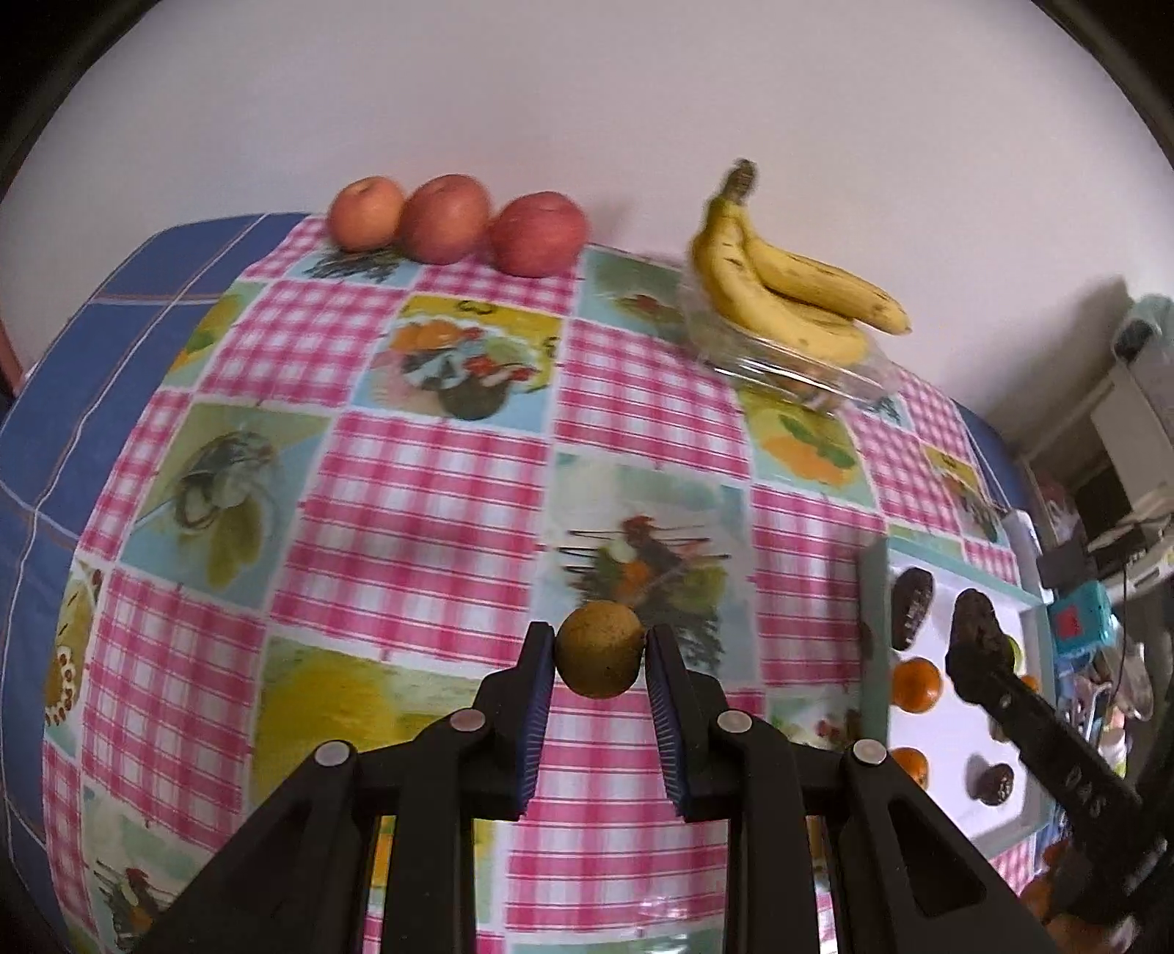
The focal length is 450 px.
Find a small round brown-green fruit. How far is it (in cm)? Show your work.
Pixel: (601, 637)
Edges: (555, 640), (640, 658)
Span in the image = sqrt((640 - 555)**2 + (658 - 640)**2) = 87 px
Real span ~ 2.1 cm
Depth = focal length * real span / span in the image = 450 * 2.1 / 87 = 10.9 cm
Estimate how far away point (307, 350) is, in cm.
23.2
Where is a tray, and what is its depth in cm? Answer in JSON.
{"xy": [952, 733], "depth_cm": 21.8}
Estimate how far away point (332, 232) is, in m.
0.271
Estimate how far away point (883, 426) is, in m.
0.362
